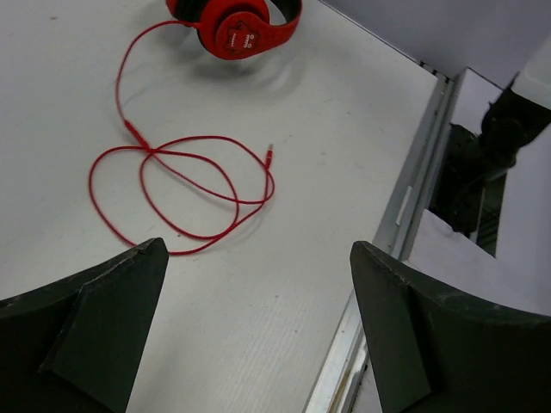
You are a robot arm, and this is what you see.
the headphones left or right of hand	left
